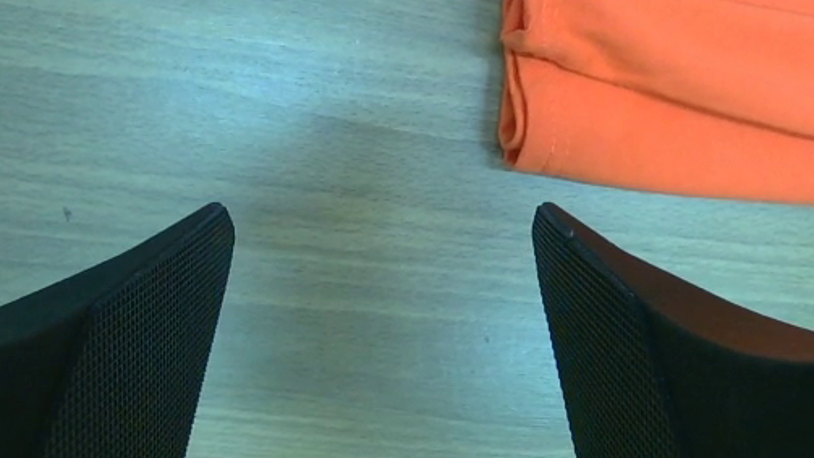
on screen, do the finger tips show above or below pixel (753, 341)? In the shot, the finger tips are above pixel (753, 341).
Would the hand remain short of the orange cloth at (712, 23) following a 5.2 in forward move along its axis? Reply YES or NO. NO
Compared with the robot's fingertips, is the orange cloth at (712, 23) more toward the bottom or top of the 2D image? The orange cloth at (712, 23) is closer to the top edge than the robot's fingertips.
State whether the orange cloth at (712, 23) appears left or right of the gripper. Right, as far as I can tell.
